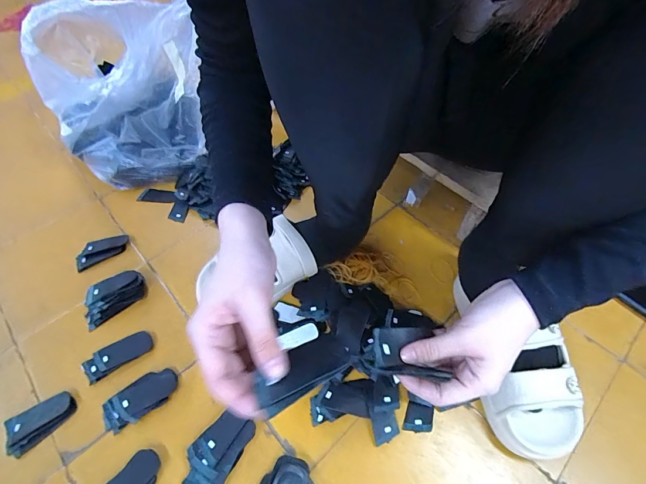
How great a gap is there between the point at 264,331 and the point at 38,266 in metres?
0.536

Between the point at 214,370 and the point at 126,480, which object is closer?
the point at 214,370

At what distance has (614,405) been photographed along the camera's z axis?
1.411 ft

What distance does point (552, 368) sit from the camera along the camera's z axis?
39.4 centimetres

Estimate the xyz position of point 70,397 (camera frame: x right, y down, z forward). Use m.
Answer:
(-0.323, 0.199, 0.433)

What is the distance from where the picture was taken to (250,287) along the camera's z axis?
0.238 meters

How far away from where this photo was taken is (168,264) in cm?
55.4

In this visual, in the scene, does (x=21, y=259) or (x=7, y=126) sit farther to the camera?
(x=7, y=126)

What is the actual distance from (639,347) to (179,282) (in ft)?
2.214

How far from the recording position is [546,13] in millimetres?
279

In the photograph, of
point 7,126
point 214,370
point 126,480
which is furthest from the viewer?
point 7,126

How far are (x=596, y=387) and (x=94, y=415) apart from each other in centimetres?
64.6

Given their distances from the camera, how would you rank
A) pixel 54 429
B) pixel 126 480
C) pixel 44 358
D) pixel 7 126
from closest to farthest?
pixel 126 480
pixel 54 429
pixel 44 358
pixel 7 126

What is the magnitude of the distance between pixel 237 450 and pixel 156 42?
635 millimetres

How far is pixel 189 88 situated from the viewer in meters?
0.605

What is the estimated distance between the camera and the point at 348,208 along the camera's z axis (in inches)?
15.34

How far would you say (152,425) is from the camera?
0.413 metres

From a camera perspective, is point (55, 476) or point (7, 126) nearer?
point (55, 476)

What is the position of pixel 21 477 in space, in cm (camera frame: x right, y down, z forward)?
(-34.6, 27.1, 39.0)

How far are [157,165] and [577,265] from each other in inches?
25.12

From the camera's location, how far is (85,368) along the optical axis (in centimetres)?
45.1

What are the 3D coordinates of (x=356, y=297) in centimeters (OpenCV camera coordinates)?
(4.9, 8.1, 49.8)

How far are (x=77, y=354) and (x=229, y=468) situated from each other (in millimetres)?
269
